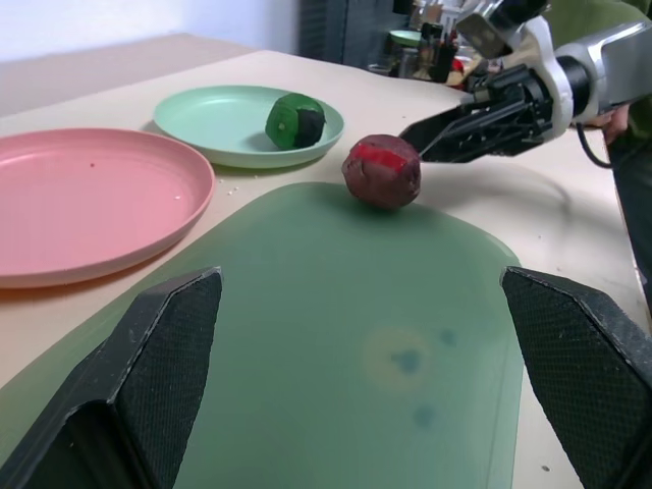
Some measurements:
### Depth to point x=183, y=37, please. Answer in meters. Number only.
0.814

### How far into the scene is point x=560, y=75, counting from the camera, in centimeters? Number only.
27.9

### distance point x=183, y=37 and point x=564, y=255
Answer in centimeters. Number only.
82.2

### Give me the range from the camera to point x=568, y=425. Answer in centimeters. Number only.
7.5

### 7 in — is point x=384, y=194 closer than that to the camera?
no

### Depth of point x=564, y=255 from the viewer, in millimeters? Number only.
307

